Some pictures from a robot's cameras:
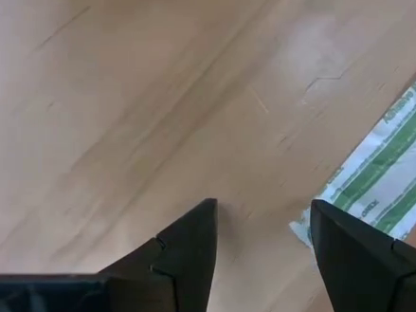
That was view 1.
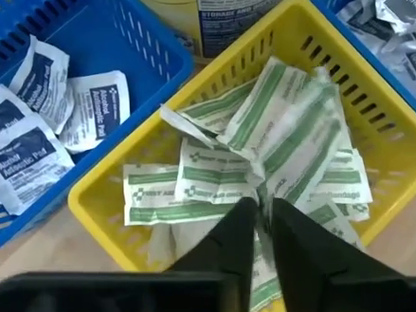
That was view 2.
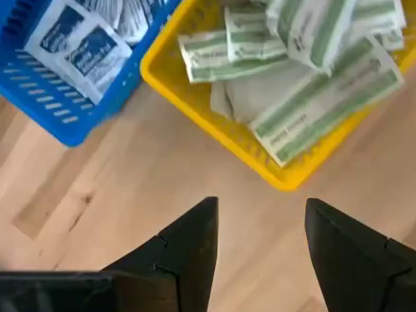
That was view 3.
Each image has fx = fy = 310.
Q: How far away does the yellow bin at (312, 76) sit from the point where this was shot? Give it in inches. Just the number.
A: 6
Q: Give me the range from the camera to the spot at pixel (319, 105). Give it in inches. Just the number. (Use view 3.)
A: 7
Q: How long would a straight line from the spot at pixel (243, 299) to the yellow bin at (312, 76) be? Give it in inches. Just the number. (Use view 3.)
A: 7
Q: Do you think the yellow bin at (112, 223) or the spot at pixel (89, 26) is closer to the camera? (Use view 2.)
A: yellow bin at (112, 223)
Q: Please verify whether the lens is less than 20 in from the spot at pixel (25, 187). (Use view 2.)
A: yes
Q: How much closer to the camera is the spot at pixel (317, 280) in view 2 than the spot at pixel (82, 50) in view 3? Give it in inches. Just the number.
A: 7
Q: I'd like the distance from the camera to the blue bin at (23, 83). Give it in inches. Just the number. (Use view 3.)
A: 8
